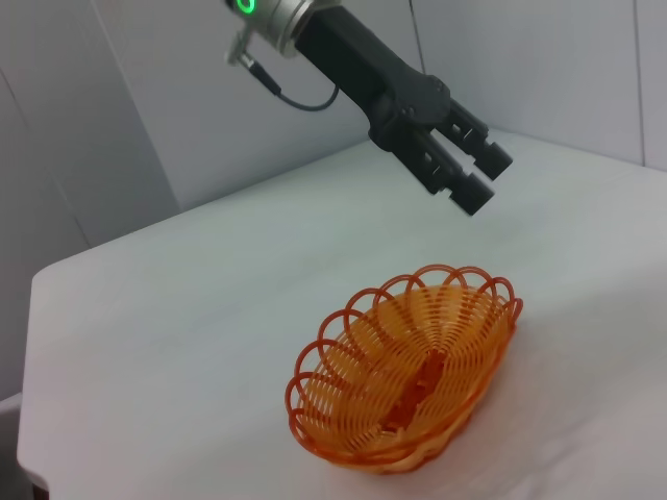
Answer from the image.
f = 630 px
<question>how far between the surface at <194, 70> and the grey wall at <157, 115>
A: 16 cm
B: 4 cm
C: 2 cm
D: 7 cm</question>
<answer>D</answer>
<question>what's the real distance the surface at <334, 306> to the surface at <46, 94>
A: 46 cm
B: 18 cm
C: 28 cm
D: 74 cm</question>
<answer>D</answer>
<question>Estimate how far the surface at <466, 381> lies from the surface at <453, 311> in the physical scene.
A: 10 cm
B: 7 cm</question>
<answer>B</answer>
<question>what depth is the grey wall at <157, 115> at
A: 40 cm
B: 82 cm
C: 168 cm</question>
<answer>B</answer>
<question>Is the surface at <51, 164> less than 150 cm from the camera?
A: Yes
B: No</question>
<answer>A</answer>
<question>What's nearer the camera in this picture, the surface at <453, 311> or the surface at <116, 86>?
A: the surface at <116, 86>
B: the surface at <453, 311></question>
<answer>B</answer>
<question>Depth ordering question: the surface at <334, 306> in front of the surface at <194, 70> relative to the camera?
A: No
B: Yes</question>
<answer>B</answer>
